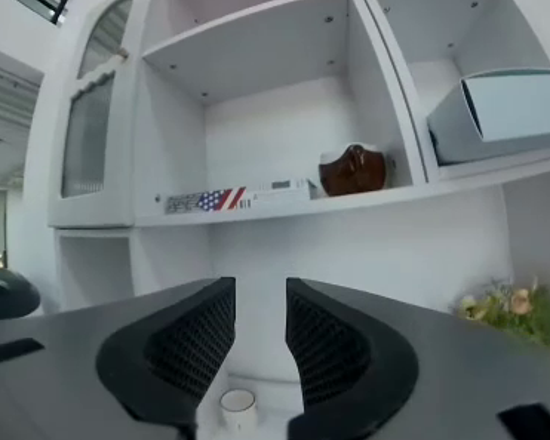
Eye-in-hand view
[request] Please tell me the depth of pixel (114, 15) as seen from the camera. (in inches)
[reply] 13.3in.
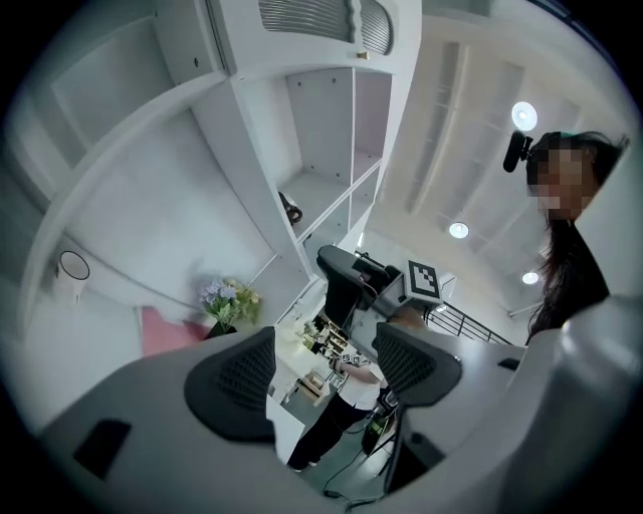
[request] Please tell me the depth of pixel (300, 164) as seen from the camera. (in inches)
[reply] 24.0in.
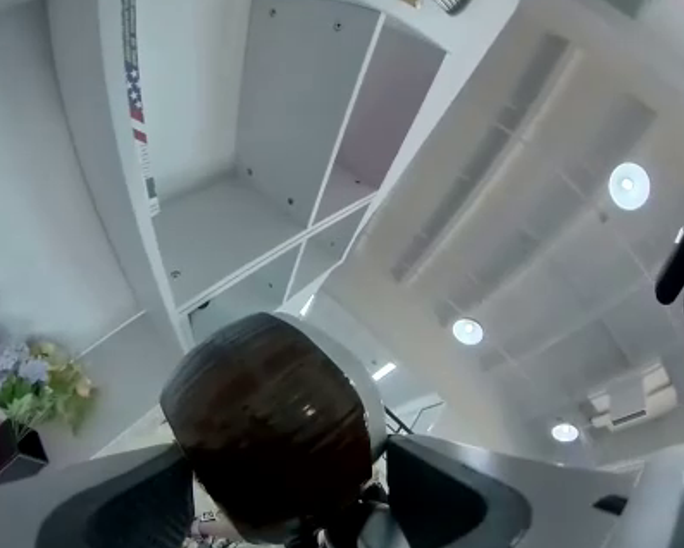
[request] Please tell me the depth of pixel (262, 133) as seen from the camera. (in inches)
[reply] 19.2in.
